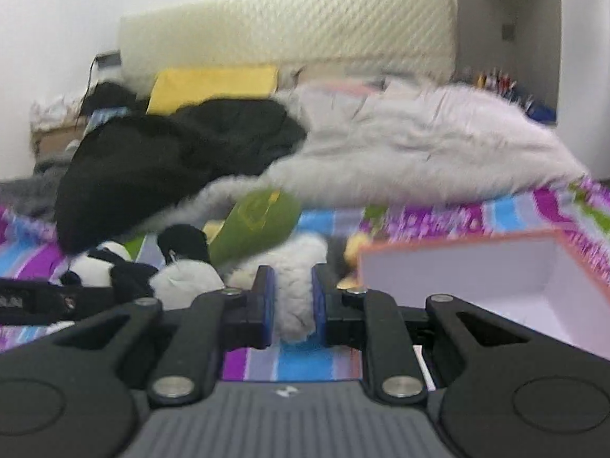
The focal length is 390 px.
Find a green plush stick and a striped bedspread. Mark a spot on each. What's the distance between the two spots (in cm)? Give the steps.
Green plush stick: at (261, 222), depth: about 54.3 cm
Striped bedspread: at (0, 244), depth: about 77.2 cm
Difference across the image: about 68.7 cm
Depth difference = 77.2 - 54.3 = 22.9 cm
Distance = sqrt(difference across the image^2 + depth difference^2) = sqrt(68.7^2 + 22.9^2) = 72.4 cm
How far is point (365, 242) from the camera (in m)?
0.551
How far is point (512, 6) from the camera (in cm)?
180.7
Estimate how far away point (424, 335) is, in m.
0.084
